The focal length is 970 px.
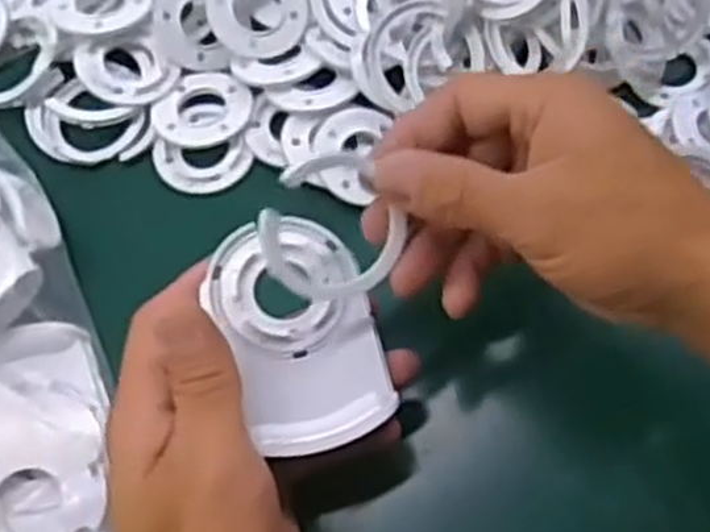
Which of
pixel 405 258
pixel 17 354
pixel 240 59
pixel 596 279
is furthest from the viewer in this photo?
pixel 240 59

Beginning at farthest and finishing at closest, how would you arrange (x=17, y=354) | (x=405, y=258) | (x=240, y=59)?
(x=240, y=59)
(x=17, y=354)
(x=405, y=258)

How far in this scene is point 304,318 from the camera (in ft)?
1.175

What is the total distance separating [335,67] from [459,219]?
152 mm

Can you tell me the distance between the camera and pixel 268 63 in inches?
17.93

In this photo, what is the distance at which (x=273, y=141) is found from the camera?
0.446 m

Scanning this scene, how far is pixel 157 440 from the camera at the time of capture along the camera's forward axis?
1.049ft

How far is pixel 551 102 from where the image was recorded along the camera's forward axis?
12.49 inches

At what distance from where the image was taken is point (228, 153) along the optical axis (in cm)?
44.9

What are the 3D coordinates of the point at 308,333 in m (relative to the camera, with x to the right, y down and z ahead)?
(-0.015, 0.025, 0.357)

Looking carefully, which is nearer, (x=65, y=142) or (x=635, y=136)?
(x=635, y=136)

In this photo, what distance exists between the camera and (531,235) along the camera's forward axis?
30.7 centimetres

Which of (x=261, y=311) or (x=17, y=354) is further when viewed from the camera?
(x=17, y=354)

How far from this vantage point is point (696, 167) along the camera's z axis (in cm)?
41.2

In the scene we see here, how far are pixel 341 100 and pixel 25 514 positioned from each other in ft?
0.687

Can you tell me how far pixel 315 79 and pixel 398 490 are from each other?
0.624 feet

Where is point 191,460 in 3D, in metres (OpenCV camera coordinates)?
(-0.049, 0.060, 0.313)

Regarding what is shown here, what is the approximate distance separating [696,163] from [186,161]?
228 mm

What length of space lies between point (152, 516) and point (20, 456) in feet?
0.312

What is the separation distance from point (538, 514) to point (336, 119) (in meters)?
0.192

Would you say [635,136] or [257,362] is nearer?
[635,136]

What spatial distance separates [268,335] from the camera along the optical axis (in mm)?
356

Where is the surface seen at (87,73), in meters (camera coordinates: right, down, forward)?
(-0.116, -0.086, 0.456)
